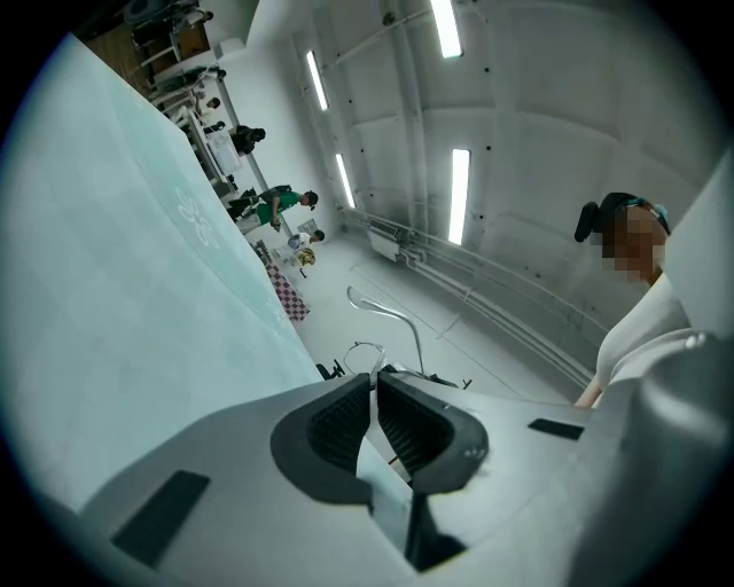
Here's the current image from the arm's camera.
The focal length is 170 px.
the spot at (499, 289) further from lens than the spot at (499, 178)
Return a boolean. true
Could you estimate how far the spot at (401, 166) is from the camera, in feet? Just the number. 9.7
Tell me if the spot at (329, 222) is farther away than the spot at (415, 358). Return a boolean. true
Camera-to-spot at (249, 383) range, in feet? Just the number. 0.5
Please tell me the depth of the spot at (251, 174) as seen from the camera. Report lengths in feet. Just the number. 10.5
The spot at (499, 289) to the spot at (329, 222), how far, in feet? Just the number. 15.8
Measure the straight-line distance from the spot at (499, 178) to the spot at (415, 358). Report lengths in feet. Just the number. 9.9
